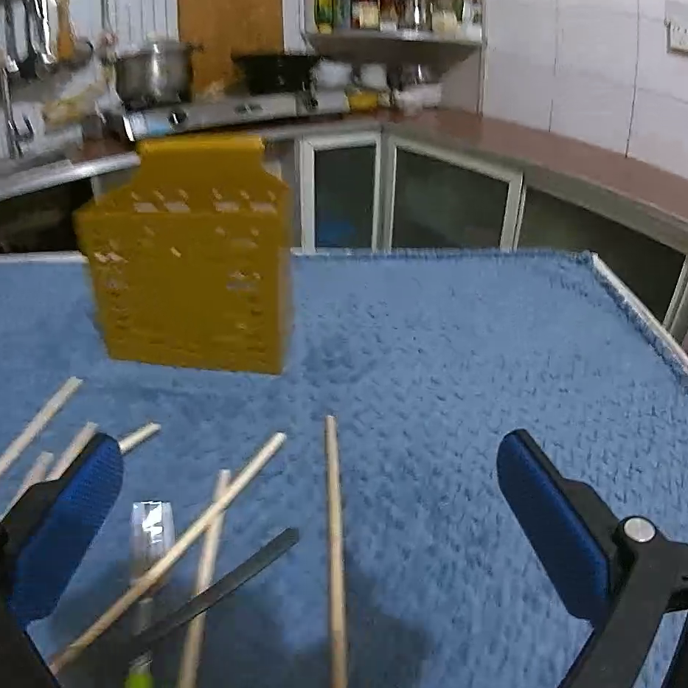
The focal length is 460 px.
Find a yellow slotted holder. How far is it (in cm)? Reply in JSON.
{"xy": [185, 251], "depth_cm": 30.7}
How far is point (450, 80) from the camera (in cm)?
174.0
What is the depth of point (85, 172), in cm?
100.0
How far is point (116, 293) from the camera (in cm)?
33.1
